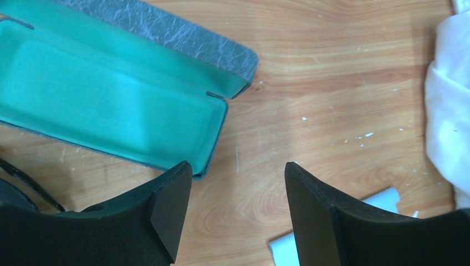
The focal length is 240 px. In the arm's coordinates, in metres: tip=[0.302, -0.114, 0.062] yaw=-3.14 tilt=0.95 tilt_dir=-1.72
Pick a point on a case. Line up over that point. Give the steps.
Case: at (119, 76)
Going straight down, the gripper lands at: (225, 160)
Error right in the picture: about -0.084 m
Error up in the picture: about 0.064 m
Picture right, in the arm's axes = (cos(yaw), sin(yaw)) = (cos(-3.14), sin(-3.14)) = (-1.000, -0.002)
Picture up, in the arm's axes = (-sin(yaw), cos(yaw)) = (0.002, -1.000)
Move = error right * picture right + error up * picture up = -0.084 * (-1.000, -0.002) + 0.064 * (0.002, -1.000) = (0.084, -0.064) m
Goal = tip + move = (0.302, -0.114) + (0.084, -0.064) = (0.386, -0.178) m
Length of the move = sqrt(0.084^2 + (-0.064)^2) = 0.106 m
Lined up to begin with (within 0.02 m)? 0.106 >= 0.02, so no
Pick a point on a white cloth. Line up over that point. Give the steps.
White cloth: at (448, 78)
Going straight down, the gripper lands at: (225, 160)
Error right in the picture: about 0.202 m
Error up in the picture: about 0.079 m
Picture right, in the arm's axes = (cos(yaw), sin(yaw)) = (cos(-3.14), sin(-3.14)) = (-1.000, -0.002)
Picture up, in the arm's axes = (-sin(yaw), cos(yaw)) = (0.002, -1.000)
Move = error right * picture right + error up * picture up = 0.202 * (-1.000, -0.002) + 0.079 * (0.002, -1.000) = (-0.202, -0.079) m
Goal = tip + move = (0.302, -0.114) + (-0.202, -0.079) = (0.100, -0.193) m
Length of the move = sqrt((-0.202)^2 + (-0.079)^2) = 0.217 m
Lined up to begin with (within 0.02 m)? 0.217 >= 0.02, so no
